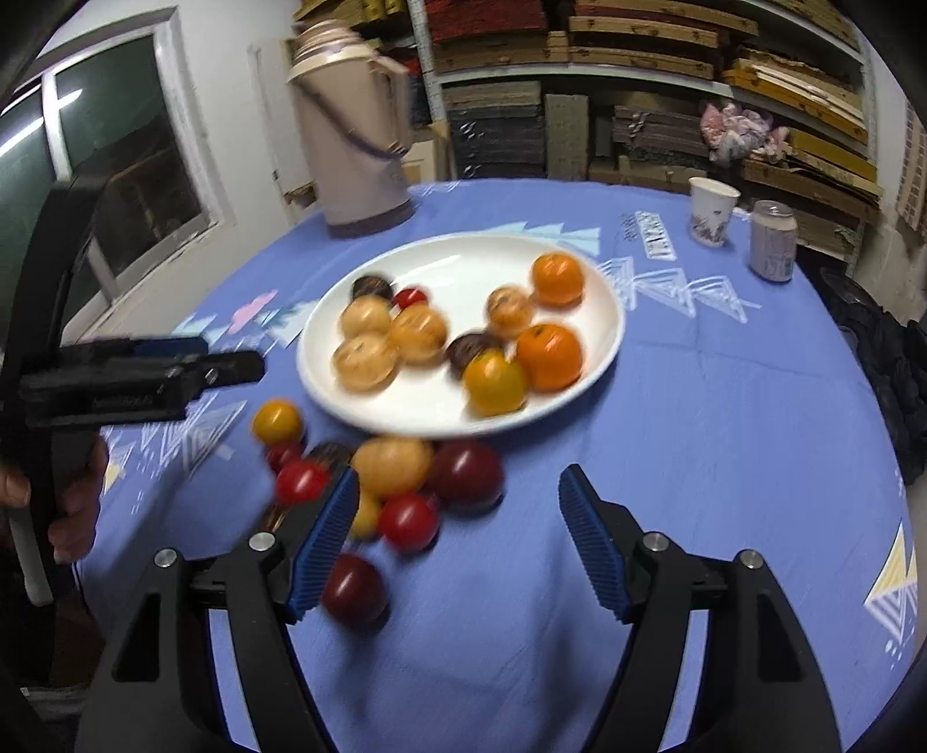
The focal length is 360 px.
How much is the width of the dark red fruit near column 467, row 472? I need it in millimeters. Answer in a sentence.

For the dark red fruit near column 467, row 472, the width is 38 millimeters.

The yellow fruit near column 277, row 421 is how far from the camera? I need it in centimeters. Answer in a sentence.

The camera sees the yellow fruit near column 277, row 421 at a depth of 21.6 centimeters.

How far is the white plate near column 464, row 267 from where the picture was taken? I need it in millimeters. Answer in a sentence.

Measured from the camera, the white plate near column 464, row 267 is 357 millimeters away.

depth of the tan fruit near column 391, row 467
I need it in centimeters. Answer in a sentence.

In this image, the depth of the tan fruit near column 391, row 467 is roughly 17.4 centimeters.

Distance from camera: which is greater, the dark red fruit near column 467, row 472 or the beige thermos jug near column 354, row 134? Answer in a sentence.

Checking the dark red fruit near column 467, row 472 against the beige thermos jug near column 354, row 134, the farther from the camera turns out to be the beige thermos jug.

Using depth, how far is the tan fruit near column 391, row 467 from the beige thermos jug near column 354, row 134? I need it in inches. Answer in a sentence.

A straight line from the tan fruit near column 391, row 467 to the beige thermos jug near column 354, row 134 would be 18.3 inches long.

